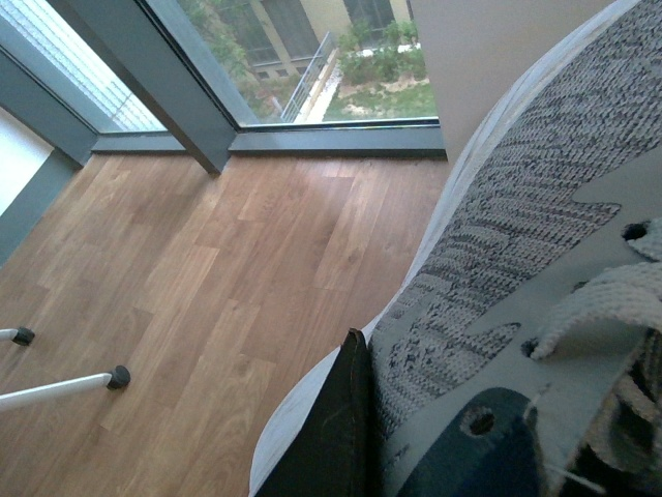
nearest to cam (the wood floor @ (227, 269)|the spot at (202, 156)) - The wood floor @ (227, 269).
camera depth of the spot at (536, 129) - 10 cm.
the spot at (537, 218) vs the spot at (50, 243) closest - The spot at (537, 218).
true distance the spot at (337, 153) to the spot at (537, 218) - 108 cm.
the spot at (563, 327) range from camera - 6 cm.
